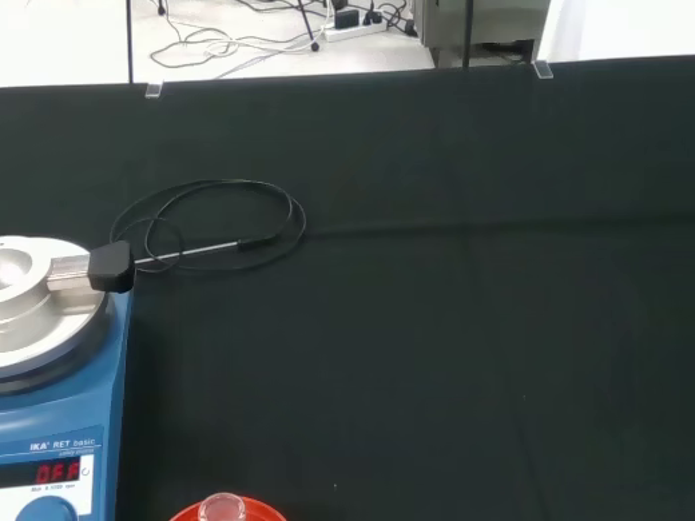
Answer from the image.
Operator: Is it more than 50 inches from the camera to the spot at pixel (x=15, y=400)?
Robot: No
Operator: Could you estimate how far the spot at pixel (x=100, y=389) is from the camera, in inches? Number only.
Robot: 22.5
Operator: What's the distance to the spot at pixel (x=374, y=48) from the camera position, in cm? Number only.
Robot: 266.7
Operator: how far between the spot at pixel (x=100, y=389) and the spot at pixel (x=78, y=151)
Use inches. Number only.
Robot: 16.4
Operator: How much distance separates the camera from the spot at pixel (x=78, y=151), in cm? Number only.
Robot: 90.9
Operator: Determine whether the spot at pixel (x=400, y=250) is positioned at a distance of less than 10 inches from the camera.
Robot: No
